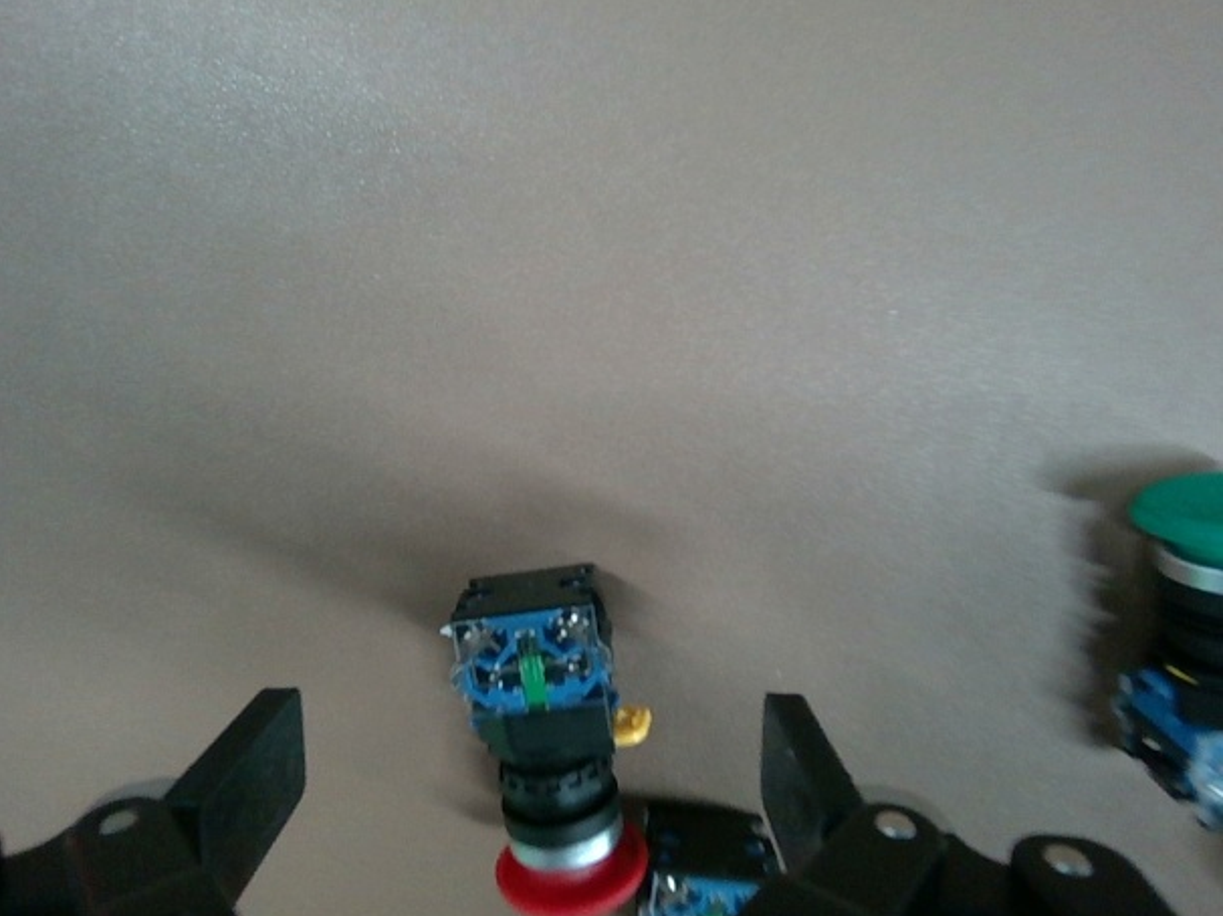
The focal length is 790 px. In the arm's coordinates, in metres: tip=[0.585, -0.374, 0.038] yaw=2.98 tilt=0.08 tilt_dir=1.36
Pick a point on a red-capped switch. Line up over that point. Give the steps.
Red-capped switch: at (537, 731)
Spot straight below the gripper: (538, 704)
Error right in the image ~ -0.001 m
Error up in the image ~ -0.006 m
Image right, in the arm's axes = (cos(yaw), sin(yaw)) = (cos(2.98), sin(2.98)) = (-0.987, 0.161)
Image up, in the arm's axes = (-sin(yaw), cos(yaw)) = (-0.161, -0.987)
Move = error right * image right + error up * image up = -0.001 * (-0.987, 0.161) + (-0.006) * (-0.161, -0.987) = (0.002, 0.006) m
Target = tip + move = (0.585, -0.374) + (0.002, 0.006) = (0.587, -0.368) m
Distance to move = sqrt(0.002**2 + 0.006**2) = 0.006 m
Lined up before the move (within 0.02 m)? 0.006 < 0.02, so yes
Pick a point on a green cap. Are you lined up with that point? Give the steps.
Green cap: at (1179, 519)
Spot straight below the gripper: (538, 704)
Error right in the image ~ 0.145 m
Error up in the image ~ 0.041 m
Image right, in the arm's axes = (cos(yaw), sin(yaw)) = (cos(2.98), sin(2.98)) = (-0.987, 0.161)
Image up, in the arm's axes = (-sin(yaw), cos(yaw)) = (-0.161, -0.987)
Move = error right * image right + error up * image up = 0.145 * (-0.987, 0.161) + 0.041 * (-0.161, -0.987) = (-0.150, -0.017) m
Target = tip + move = (0.585, -0.374) + (-0.150, -0.017) = (0.435, -0.391) m
Distance to move = sqrt((-0.150)**2 + (-0.017)**2) = 0.151 m
Lined up (within 0.02 m)? 0.151 >= 0.02, so no
